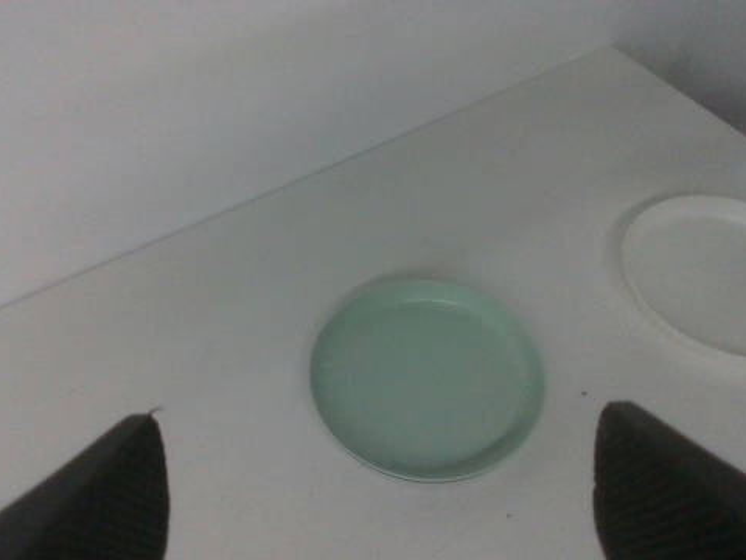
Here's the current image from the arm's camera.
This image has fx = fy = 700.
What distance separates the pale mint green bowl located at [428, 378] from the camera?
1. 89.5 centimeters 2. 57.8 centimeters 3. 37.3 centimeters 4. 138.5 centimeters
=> 2
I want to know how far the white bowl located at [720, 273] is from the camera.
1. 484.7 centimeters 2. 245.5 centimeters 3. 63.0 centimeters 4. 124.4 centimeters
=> 3
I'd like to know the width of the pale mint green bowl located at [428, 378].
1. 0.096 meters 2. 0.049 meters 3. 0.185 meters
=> 3
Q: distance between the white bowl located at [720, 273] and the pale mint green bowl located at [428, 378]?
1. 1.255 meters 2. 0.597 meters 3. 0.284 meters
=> 3
